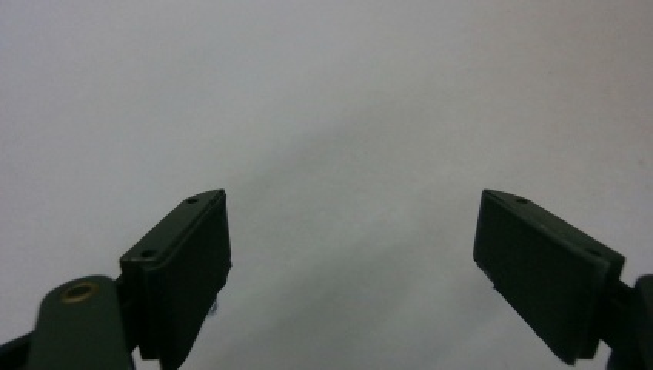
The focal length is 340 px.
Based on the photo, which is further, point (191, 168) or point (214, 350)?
point (191, 168)

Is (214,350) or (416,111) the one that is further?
(416,111)

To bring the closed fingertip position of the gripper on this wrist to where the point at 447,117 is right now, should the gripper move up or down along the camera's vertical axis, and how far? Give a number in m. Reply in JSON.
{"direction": "up", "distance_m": 0.039}

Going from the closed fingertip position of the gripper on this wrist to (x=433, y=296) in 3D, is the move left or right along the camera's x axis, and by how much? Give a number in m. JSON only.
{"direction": "right", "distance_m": 0.030}

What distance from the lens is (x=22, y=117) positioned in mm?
190

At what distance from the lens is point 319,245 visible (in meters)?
0.14

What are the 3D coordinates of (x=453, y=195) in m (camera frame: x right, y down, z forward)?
(0.053, 0.004, 0.141)

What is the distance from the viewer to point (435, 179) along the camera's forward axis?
0.14 metres

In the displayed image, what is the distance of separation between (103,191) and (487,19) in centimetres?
22.2

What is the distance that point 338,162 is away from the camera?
0.16 metres

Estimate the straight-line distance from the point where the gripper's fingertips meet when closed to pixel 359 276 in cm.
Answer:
3.6

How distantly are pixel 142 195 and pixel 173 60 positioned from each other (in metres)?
0.09

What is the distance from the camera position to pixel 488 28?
18.2 centimetres

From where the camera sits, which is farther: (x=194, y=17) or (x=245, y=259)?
(x=194, y=17)

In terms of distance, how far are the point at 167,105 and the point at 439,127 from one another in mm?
145

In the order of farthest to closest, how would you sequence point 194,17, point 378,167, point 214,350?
point 194,17 > point 378,167 > point 214,350

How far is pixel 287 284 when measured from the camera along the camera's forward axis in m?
0.14

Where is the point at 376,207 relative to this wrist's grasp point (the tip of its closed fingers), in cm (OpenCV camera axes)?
(1.2, 0.2, 3.3)

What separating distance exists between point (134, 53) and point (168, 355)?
20.1 centimetres

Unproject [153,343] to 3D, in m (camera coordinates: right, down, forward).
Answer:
(-0.034, 0.031, 0.066)

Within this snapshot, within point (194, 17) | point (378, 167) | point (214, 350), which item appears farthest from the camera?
point (194, 17)

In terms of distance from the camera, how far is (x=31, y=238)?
157mm

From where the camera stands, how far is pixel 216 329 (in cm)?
13.1

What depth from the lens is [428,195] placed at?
14.2 cm

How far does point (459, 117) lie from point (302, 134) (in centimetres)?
7.6

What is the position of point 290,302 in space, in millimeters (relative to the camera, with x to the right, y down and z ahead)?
(-14, 47, 133)

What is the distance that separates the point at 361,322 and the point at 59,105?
20.6 centimetres
